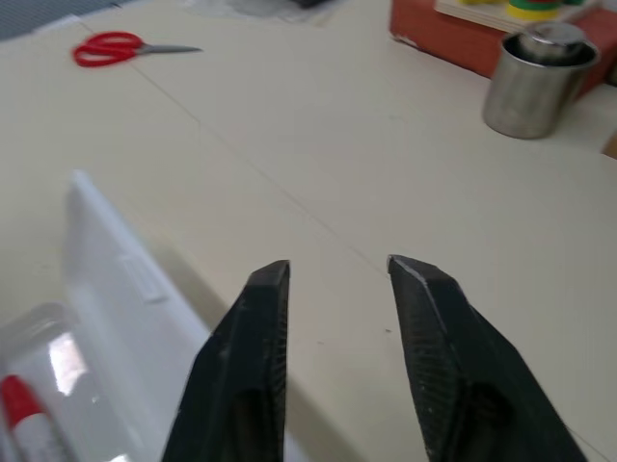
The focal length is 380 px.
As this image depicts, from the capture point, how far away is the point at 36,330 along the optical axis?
23.7cm

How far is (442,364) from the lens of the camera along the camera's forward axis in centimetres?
6.3

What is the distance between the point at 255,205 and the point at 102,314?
0.447 ft

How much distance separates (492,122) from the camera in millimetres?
376

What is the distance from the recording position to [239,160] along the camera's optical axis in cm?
35.2

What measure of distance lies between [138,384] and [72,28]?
0.603m

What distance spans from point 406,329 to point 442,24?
0.463m

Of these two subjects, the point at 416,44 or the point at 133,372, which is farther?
the point at 416,44

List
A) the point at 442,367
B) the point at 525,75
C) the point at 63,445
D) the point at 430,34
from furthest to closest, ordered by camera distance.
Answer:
the point at 430,34 > the point at 525,75 > the point at 63,445 > the point at 442,367

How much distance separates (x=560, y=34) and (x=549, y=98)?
61mm

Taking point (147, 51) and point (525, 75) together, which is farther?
point (147, 51)

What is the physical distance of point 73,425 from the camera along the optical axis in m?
0.204

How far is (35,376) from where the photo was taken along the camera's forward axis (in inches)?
8.69

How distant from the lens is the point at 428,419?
0.231 feet

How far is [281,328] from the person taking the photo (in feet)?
0.238

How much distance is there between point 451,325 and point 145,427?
194 millimetres

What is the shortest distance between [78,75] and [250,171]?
0.310 m

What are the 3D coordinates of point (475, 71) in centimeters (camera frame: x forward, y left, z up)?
(44.2, -20.7, 18.9)

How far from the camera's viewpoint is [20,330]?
0.778 ft

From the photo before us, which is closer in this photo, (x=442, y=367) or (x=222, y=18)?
(x=442, y=367)

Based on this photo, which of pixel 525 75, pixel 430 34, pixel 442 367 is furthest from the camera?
pixel 430 34

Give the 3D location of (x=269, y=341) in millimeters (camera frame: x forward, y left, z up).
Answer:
(65, 5, -19)

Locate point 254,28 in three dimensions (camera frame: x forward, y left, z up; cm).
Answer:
(55.4, 6.9, 30.0)
